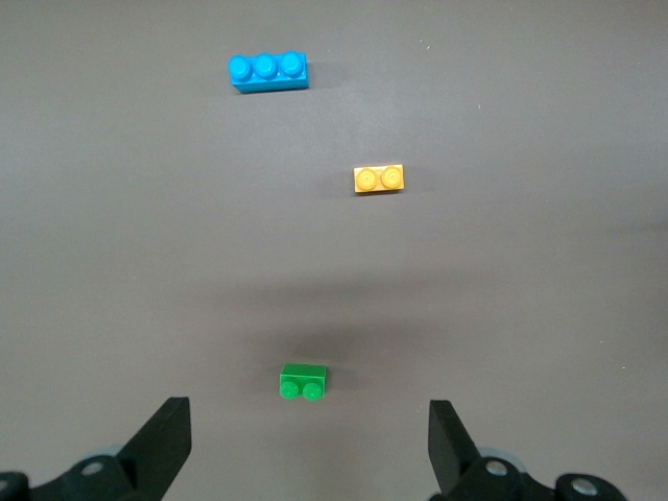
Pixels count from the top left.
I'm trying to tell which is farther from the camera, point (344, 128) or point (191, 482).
point (191, 482)
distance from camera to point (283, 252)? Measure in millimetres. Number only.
574
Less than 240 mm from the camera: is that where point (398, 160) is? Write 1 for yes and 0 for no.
0
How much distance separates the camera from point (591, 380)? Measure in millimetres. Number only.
594
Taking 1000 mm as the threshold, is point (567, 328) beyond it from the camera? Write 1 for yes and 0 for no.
0
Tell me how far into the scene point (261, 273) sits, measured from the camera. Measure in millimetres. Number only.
580
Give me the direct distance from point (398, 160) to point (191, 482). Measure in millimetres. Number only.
590
